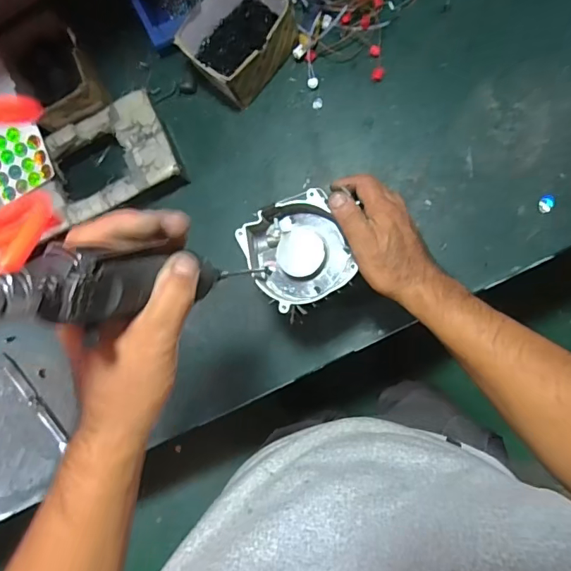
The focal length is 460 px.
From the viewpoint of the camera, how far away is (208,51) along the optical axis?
699mm

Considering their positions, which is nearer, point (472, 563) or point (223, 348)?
point (472, 563)

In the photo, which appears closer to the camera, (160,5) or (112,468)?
(112,468)

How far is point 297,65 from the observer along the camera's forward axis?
719 mm

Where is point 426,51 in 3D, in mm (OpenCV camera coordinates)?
(208, -347, 686)

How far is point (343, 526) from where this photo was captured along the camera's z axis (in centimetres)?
27.1

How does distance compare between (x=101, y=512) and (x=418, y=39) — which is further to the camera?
(x=418, y=39)

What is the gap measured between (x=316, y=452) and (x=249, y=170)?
0.490 metres

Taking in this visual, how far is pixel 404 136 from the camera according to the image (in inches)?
26.91

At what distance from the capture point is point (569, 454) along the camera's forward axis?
0.338 meters

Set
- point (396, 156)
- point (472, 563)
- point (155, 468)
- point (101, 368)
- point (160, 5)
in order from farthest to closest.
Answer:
1. point (155, 468)
2. point (160, 5)
3. point (396, 156)
4. point (101, 368)
5. point (472, 563)

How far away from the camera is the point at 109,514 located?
0.979 feet

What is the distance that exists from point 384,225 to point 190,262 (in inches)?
8.95

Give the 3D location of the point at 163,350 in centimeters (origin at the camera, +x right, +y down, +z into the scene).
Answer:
(-7.5, 4.0, 28.4)

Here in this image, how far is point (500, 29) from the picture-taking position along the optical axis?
67.6 centimetres

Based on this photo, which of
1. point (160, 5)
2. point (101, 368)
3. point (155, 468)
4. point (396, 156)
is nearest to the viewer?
point (101, 368)

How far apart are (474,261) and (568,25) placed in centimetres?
35.7

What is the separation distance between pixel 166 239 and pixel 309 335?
0.415m

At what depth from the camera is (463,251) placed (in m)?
0.669

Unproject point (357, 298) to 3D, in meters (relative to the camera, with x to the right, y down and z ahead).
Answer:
(0.105, 0.019, 0.675)

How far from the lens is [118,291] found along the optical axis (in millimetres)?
254

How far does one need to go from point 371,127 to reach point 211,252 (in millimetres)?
305

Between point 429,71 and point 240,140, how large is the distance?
0.985 ft
